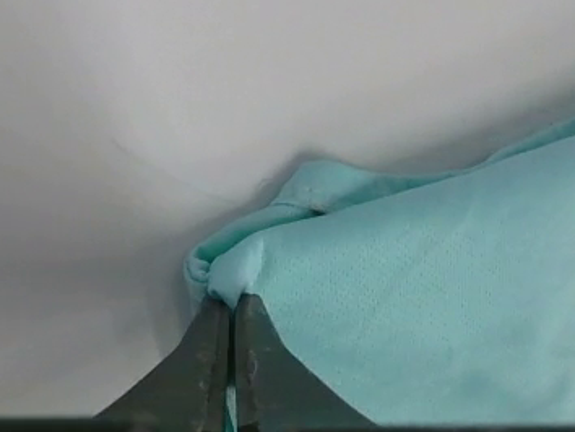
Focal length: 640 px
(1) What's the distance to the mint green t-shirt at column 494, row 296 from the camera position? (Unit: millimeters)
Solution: 202 millimeters
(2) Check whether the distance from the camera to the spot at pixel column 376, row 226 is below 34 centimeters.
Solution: yes
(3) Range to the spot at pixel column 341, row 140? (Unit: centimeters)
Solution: 18 centimeters
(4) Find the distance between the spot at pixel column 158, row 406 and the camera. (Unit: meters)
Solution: 0.08 meters
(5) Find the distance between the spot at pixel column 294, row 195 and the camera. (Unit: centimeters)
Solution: 17 centimeters
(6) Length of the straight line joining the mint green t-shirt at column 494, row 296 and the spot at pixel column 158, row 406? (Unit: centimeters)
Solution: 14 centimeters
